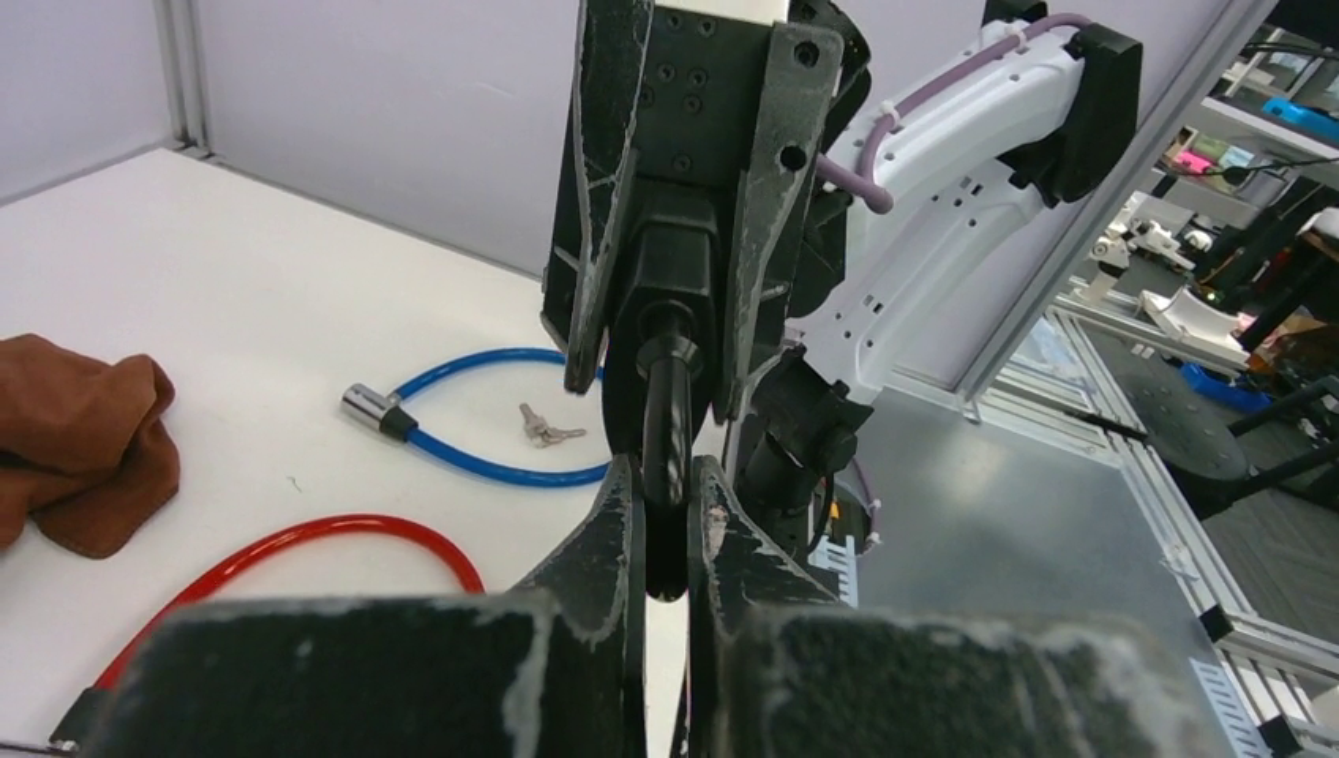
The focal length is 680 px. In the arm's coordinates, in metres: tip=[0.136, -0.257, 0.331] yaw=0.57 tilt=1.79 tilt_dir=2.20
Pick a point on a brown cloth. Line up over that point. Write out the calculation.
Brown cloth: pixel (90, 466)
Going straight down, the gripper lands at: (671, 467)
Gap right in the image ≈ -0.290 m
Gap up in the image ≈ 0.188 m
Image right, in the arm's axes = (cos(yaw), sin(yaw)) = (cos(0.57), sin(0.57)) = (0.842, 0.540)
Image up, in the arm's axes = (-sin(yaw), cos(yaw)) = (-0.540, 0.842)
Move = gap right × image right + gap up × image up = -0.290 × (0.842, 0.540) + 0.188 × (-0.540, 0.842) = (-0.346, 0.002) m
Goal = tip + move = (0.136, -0.257) + (-0.346, 0.002) = (-0.210, -0.255) m
Distance to move = √((-0.346)² + 0.002²) = 0.346 m
Lined up before the move (within 0.02 m)? 0.346 ≥ 0.02, so no
